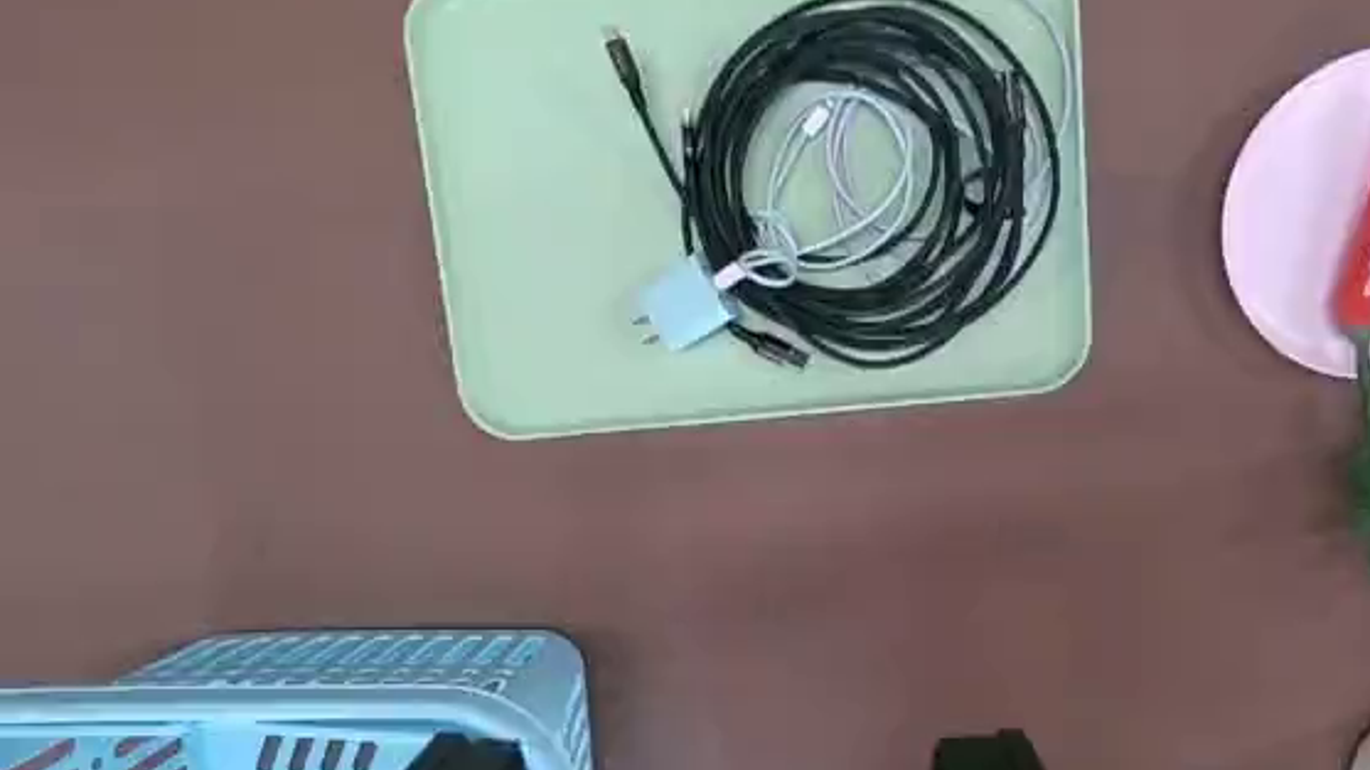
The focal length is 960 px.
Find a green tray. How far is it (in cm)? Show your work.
Location: (554, 215)
Edge pixels: (430, 207), (1082, 148)
Apparent size = sqrt((1082 - 430)^2 + (207 - 148)^2) = 655 px
Actual size: about 38.0 cm
Depth = focal length * actual size / apparent size = 960 * 38.0 / 655 = 55.7 cm
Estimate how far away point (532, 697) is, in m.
0.48
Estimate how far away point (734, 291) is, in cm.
55.8
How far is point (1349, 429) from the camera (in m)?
0.57
